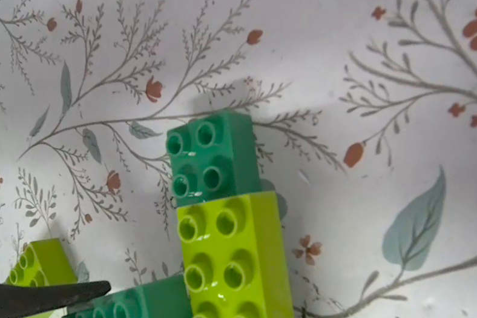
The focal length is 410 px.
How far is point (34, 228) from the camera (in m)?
0.279
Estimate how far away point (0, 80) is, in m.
0.295
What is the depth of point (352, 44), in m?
0.144
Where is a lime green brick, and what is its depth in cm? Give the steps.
Position in the image: (229, 231)
Edges: (192, 310), (291, 296)
Size in pixels = √((291 - 192)² + (310 - 296)²) = 100 px
True size ≈ 3.6 cm
Depth = focal length × true size / size in pixels = 410 × 3.6 / 100 = 14.8 cm
